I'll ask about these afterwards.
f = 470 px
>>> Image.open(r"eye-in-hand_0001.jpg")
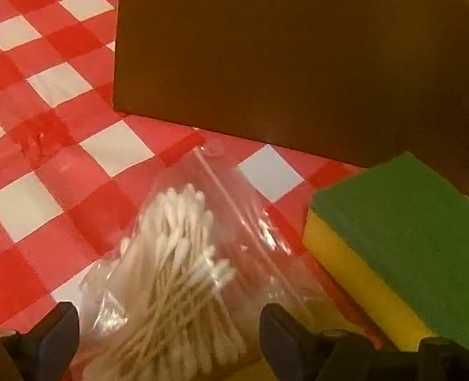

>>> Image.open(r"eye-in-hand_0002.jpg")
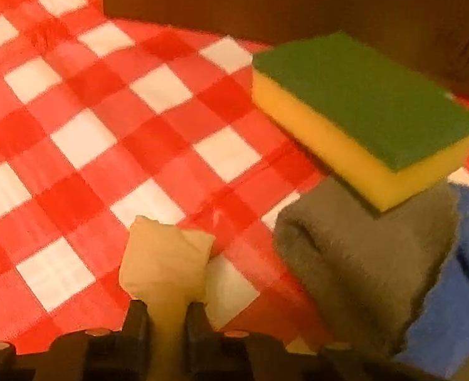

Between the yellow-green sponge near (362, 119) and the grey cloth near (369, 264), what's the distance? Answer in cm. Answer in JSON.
{"value_cm": 6.5}
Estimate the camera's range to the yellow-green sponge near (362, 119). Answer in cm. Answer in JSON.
{"value_cm": 20.9}
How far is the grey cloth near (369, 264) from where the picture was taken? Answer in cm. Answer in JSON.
{"value_cm": 19.7}
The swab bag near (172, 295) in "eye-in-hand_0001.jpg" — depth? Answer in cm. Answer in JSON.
{"value_cm": 17.4}
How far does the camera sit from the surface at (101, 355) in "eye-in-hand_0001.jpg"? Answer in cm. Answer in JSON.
{"value_cm": 16.0}
